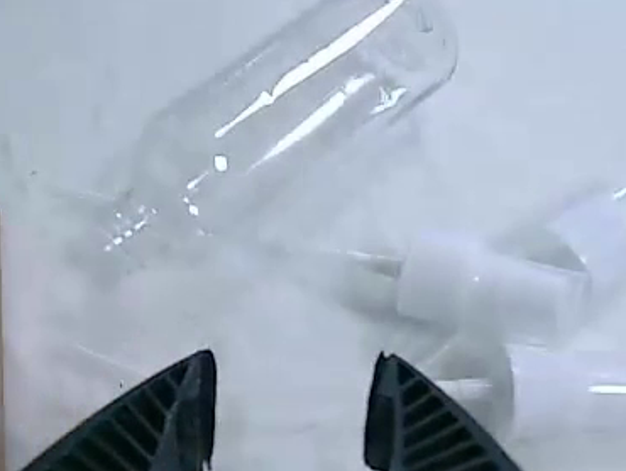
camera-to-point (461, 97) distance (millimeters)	251
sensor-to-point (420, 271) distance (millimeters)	201
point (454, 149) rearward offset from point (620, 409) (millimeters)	50
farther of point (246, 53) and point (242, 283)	point (246, 53)
